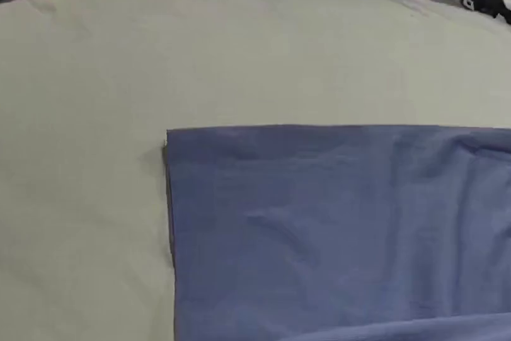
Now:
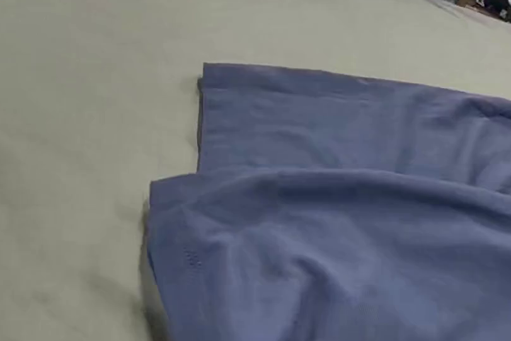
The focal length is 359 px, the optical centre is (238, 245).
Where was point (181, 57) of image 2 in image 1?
[138, 117]
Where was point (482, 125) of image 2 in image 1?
[469, 166]
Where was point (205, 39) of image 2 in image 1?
[163, 89]
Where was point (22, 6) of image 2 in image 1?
out of view
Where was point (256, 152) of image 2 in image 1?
[236, 259]
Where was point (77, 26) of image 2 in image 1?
[21, 82]
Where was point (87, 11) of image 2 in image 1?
[31, 57]
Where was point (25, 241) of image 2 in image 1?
out of view
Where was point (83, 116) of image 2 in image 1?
[39, 221]
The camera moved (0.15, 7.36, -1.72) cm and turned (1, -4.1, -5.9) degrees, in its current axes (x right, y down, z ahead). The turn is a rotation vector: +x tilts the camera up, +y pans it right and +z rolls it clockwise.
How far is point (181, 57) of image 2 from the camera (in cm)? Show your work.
In image 1: (138, 117)
Lens distortion: too large to triangulate
Depth by eye: about 31.7 cm
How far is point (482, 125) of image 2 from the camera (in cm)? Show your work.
In image 1: (469, 166)
Lens distortion: too large to triangulate
Depth by eye: about 27.5 cm
